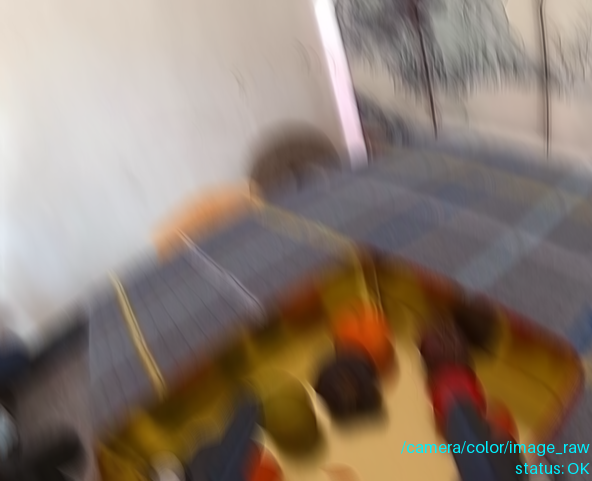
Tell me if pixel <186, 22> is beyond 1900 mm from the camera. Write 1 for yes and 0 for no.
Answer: 0
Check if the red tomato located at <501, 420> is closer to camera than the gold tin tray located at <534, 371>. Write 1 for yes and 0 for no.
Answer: 1
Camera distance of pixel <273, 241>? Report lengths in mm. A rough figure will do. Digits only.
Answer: 416
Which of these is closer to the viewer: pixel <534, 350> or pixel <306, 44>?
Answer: pixel <534, 350>
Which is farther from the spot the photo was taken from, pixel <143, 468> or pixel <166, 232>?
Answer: pixel <166, 232>
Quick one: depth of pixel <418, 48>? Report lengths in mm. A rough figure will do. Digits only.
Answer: 1206
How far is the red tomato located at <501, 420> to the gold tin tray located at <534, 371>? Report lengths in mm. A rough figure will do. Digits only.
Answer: 46
